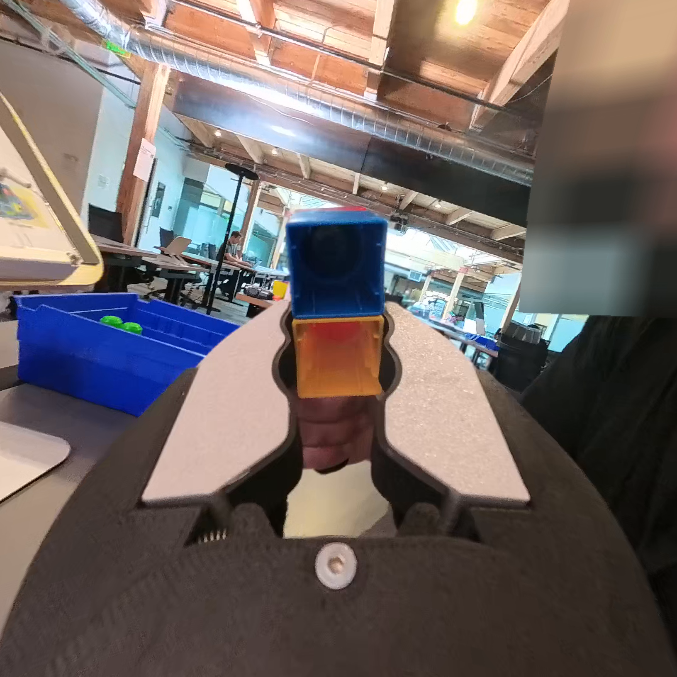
**Question:** So how far away from us is the spot at pixel (80,8) in this picture in inches? Tell me briefly.
**Answer:** The spot at pixel (80,8) sits 117.8 inches from the camera.

**Question:** How distant is the orange block at (337,359) from the blue block at (335,269) in inches? Use a full sentence.
**Answer:** In the real scene, the blue block at (335,269) and the orange block at (337,359) are separated by 1.3 inches, point to point.

**Question:** What's the distance from my viewpoint to the blue block at (335,269) in inches? Use a full sentence.
**Answer:** The estimated depth of the blue block at (335,269) from the camera is 4.4 inches.

**Question:** Given the spot at pixel (239,76) and the orange block at (337,359), return the one closer to the camera. Use a full sentence.
**Answer:** In the depth comparison of the spot at pixel (239,76) and the orange block at (337,359), the closer one is the orange block at (337,359).

**Question:** Pick the farther one: the spot at pixel (18,548) or the spot at pixel (468,573). Use a full sentence.
**Answer:** Out of the spot at pixel (18,548) and the spot at pixel (468,573), the one further from the camera is the spot at pixel (18,548).

**Question:** Which is closer to where the photo was taken from, the spot at pixel (258,295) or the spot at pixel (5,507)? Use a full sentence.
**Answer:** Out of the spot at pixel (258,295) and the spot at pixel (5,507), closest to the camera is the spot at pixel (5,507).

**Question:** How far apart, point to point, are the spot at pixel (18,548) and the spot at pixel (5,507) in inches? Use a full sentence.
**Answer:** The segment joining the spot at pixel (18,548) and the spot at pixel (5,507) has a length of 1.7 inches.

